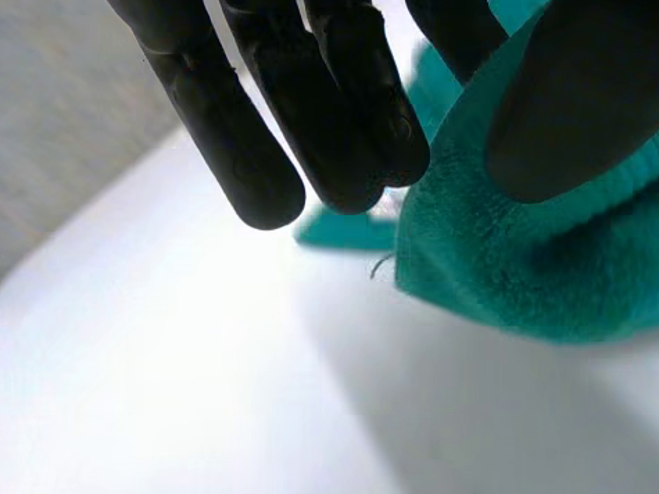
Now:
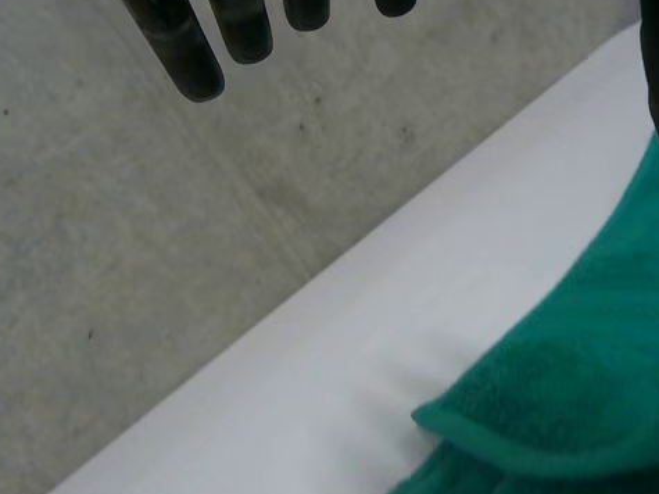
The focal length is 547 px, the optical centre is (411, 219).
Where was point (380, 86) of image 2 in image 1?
out of view
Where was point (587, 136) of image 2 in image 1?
out of view
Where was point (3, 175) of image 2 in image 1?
out of view
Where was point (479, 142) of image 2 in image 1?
out of view
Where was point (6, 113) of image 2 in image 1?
out of view
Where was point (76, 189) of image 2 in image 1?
out of view
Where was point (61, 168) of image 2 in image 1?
out of view
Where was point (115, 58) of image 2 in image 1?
out of view
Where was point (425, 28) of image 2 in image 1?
out of view
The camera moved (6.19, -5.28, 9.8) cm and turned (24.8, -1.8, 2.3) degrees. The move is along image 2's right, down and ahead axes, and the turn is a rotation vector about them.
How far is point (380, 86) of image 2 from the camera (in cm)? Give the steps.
Match in image 1: out of view, so can't triangulate
Estimated depth ~ 69.2 cm
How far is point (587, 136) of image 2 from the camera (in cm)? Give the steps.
Match in image 1: out of view, so can't triangulate
Estimated depth ~ 59.5 cm
